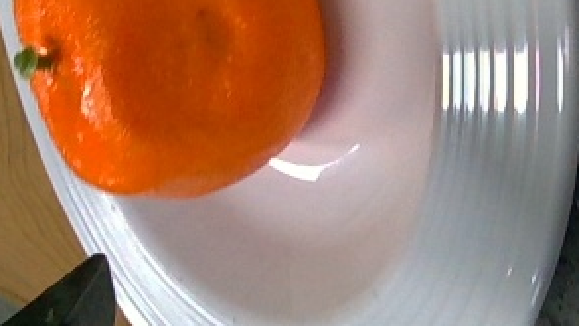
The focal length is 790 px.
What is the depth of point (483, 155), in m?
0.125
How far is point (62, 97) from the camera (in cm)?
16.6
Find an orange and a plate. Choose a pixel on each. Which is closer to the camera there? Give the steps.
Orange: pixel (172, 38), depth ≈ 15.7 cm
Plate: pixel (512, 91), depth ≈ 11.6 cm
Compare the depths: 11.6 < 15.7
Closer: plate
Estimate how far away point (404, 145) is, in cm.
17.4
